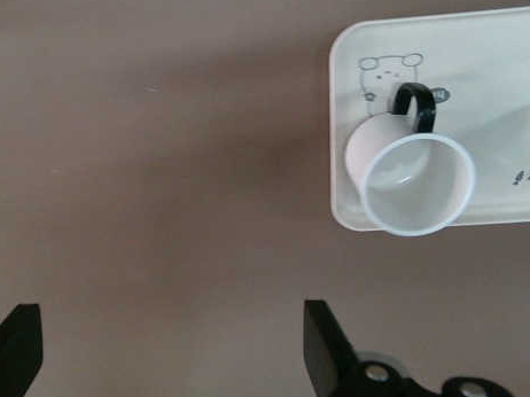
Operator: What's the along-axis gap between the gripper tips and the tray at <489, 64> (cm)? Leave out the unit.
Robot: 26.8
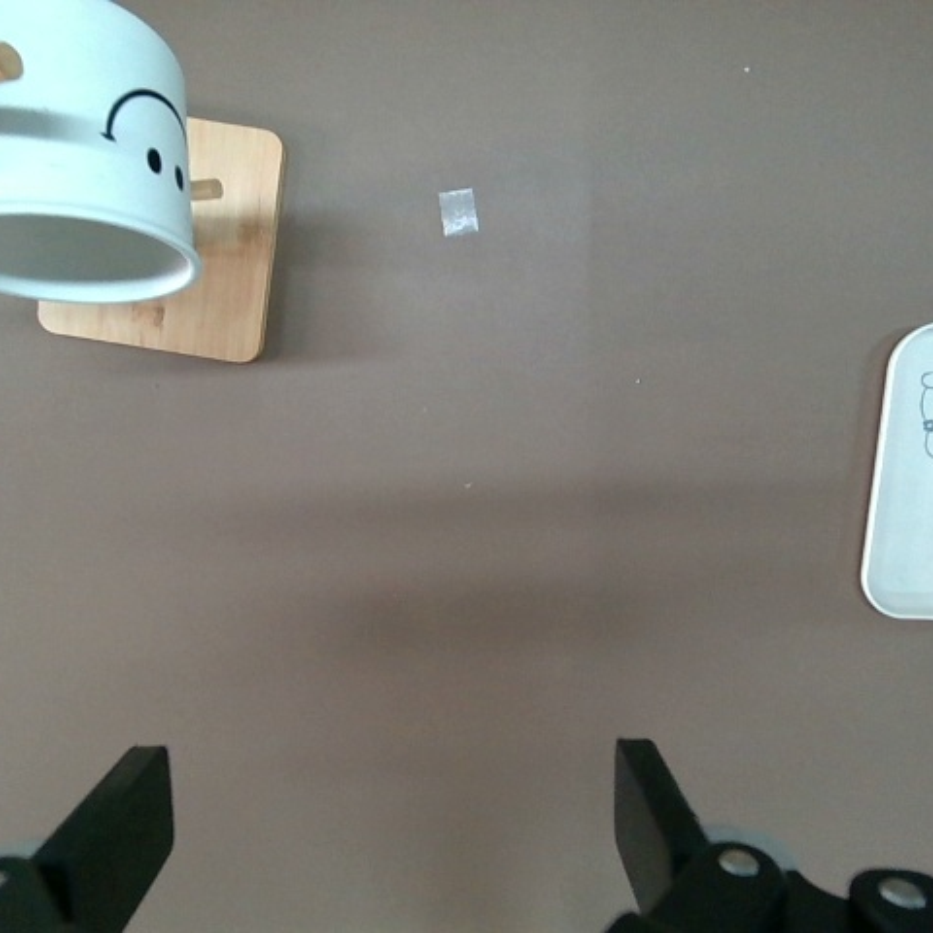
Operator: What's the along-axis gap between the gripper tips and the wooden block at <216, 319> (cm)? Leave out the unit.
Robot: 38.0
